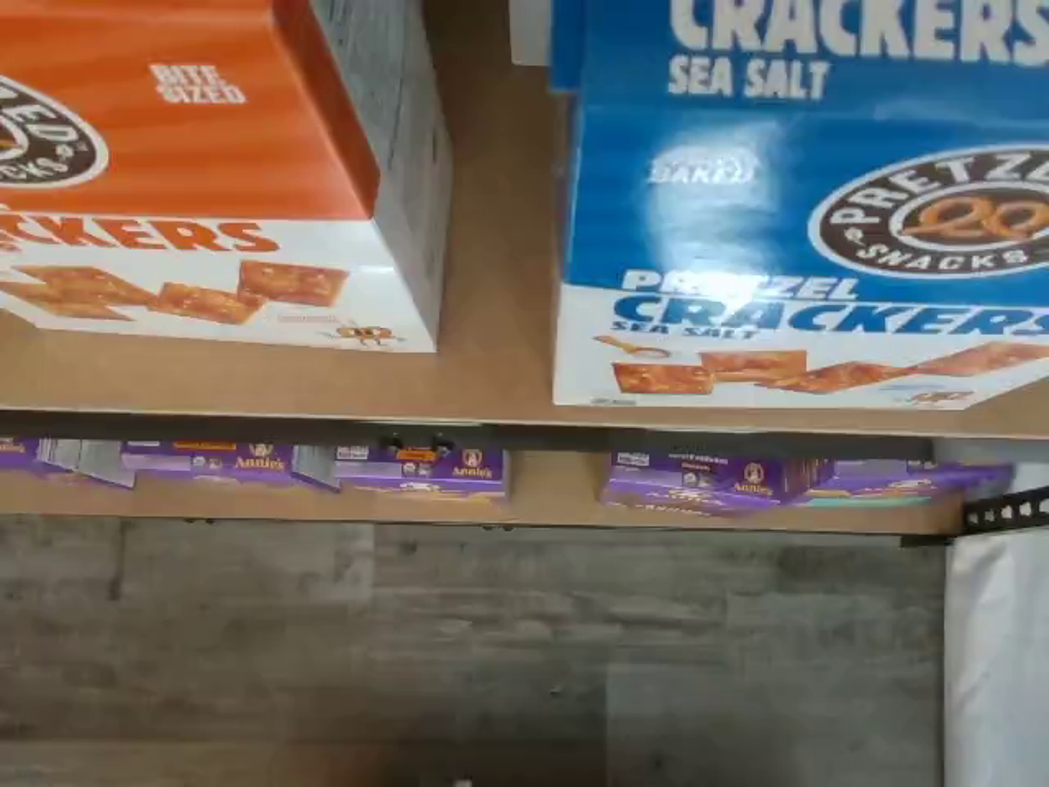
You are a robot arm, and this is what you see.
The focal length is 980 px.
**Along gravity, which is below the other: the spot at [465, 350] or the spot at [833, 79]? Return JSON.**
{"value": "spot at [465, 350]"}

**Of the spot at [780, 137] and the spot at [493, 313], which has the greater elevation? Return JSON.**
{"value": "spot at [780, 137]"}

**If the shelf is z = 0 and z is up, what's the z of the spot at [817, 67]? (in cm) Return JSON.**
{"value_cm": 21.1}

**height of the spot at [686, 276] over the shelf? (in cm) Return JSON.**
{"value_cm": 14.3}

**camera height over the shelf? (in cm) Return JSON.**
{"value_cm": 33.7}

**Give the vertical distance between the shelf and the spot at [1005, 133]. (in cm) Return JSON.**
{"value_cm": 20.5}

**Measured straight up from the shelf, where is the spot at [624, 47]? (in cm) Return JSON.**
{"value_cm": 21.2}

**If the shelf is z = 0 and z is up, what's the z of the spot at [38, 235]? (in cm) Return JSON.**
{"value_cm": 11.3}

